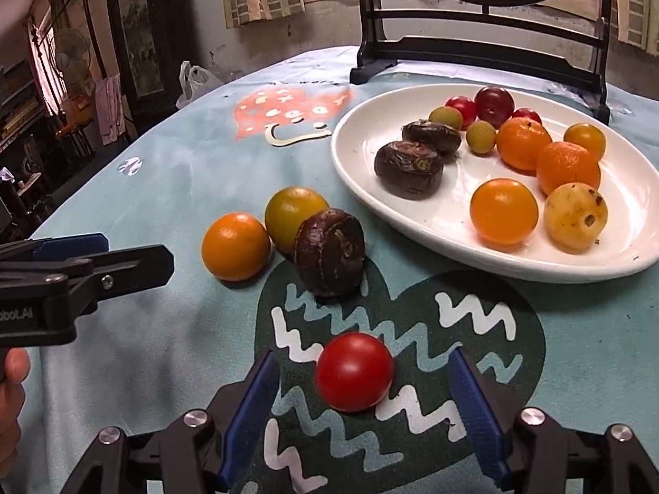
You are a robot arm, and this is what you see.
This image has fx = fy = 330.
Tearing strips off a print of this image starting at its bottom, which of the dark brown fruit at (330,251) or the red tomato at (354,372) is torn away first?
A. the dark brown fruit
B. the red tomato
B
Suppose a sound pulse were emitted from the camera. Which would it hit later, the red tomato at (354,372) or the green-yellow fruit at (291,211)?
A. the red tomato
B. the green-yellow fruit
B
